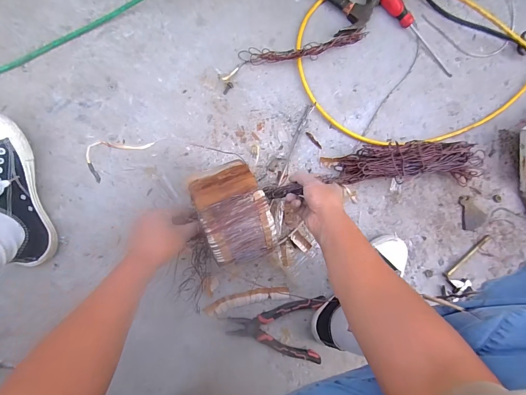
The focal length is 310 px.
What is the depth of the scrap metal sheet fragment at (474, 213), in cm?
68.3
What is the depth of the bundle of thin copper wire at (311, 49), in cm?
61.3
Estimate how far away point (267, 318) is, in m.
0.57
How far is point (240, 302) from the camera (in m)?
0.57
